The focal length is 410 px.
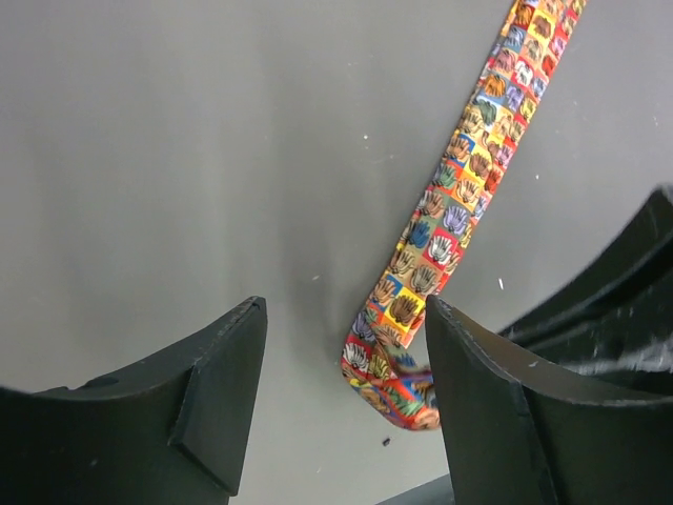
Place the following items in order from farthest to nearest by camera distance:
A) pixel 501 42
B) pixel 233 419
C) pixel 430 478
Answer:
pixel 501 42
pixel 430 478
pixel 233 419

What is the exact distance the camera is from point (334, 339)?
25.2 cm

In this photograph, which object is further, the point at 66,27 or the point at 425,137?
the point at 425,137

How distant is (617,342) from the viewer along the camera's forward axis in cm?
13.6

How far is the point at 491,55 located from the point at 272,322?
0.829 feet

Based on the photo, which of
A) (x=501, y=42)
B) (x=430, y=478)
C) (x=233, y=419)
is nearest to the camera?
(x=233, y=419)

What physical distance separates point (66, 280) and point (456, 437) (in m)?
0.19

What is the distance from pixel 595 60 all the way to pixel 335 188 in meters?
0.28

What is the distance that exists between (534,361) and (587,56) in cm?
37.1

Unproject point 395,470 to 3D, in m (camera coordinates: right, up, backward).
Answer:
(0.040, -0.140, -0.265)

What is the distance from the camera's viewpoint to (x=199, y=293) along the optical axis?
0.22 meters

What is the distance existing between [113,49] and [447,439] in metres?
0.23

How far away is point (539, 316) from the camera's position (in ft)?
0.56

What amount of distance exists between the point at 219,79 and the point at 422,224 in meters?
0.15

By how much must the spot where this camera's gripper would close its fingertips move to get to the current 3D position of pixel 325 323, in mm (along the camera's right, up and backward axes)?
(-6, -23, -101)

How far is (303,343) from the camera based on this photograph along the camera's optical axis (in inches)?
9.62

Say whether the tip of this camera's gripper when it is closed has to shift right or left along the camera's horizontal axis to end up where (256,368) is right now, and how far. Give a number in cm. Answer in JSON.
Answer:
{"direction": "left", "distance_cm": 2.6}

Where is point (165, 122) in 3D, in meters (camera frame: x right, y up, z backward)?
(-0.090, 0.070, -0.219)

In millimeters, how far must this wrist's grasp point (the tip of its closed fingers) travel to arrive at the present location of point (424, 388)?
86

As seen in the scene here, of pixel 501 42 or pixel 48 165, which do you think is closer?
pixel 48 165

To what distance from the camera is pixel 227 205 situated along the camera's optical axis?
231 millimetres

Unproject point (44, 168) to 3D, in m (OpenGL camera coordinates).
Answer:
(-0.139, 0.041, -0.199)

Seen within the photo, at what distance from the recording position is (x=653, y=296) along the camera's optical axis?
0.13 metres

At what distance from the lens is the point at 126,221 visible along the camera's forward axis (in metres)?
0.21

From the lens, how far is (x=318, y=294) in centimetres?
24.9

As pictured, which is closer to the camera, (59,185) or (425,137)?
(59,185)

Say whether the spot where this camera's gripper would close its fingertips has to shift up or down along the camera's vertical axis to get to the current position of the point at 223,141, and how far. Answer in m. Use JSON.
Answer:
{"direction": "up", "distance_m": 0.082}
